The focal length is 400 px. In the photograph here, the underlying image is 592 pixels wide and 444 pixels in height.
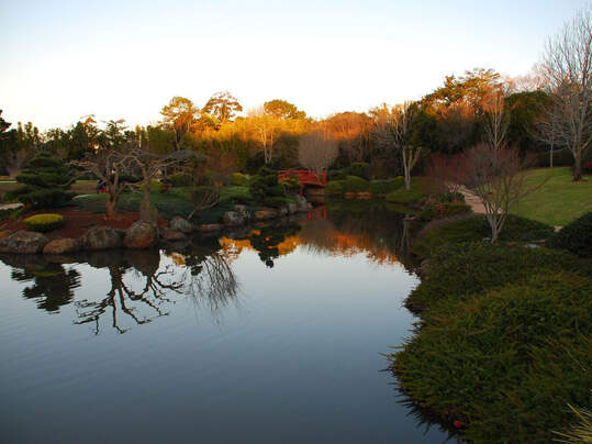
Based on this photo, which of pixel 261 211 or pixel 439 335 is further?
pixel 261 211

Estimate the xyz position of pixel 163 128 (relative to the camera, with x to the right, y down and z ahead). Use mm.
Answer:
(-19364, -13734, 59416)

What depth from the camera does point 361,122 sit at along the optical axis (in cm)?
4685

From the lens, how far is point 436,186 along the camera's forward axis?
84.0 feet

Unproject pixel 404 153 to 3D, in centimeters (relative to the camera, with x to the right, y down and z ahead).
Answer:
(933, -589, 3392)

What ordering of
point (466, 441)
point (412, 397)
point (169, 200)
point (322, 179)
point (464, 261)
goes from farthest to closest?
point (322, 179) → point (169, 200) → point (464, 261) → point (412, 397) → point (466, 441)

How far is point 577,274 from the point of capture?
6.32 metres

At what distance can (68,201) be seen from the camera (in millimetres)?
18551

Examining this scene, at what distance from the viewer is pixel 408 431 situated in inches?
176

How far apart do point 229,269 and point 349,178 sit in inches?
1111

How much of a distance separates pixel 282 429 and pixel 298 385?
951 mm

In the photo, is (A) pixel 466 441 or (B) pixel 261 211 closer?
(A) pixel 466 441

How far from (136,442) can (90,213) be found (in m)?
15.3

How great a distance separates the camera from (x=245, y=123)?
47.5 meters

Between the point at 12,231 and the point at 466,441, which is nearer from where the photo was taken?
the point at 466,441

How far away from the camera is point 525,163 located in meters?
12.5

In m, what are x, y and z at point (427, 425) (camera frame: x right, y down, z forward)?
(1.52, 2.34, 4.53)

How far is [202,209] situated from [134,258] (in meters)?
7.36

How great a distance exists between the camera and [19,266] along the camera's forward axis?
40.3 feet

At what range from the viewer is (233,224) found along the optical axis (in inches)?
834

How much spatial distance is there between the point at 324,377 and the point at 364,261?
774 centimetres

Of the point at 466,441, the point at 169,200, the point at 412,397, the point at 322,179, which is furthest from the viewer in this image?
the point at 322,179

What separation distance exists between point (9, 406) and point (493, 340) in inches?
236
